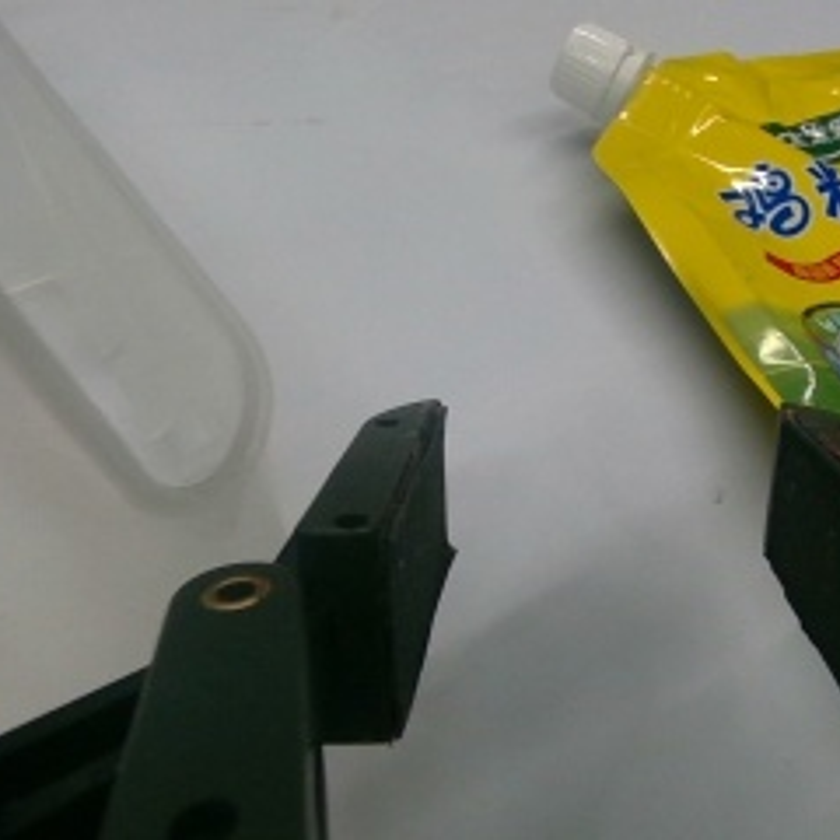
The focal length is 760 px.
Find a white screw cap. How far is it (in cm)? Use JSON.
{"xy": [600, 71], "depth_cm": 19.1}
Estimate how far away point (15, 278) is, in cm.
16.5
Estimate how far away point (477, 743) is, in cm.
10.9
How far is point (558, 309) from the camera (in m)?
0.167
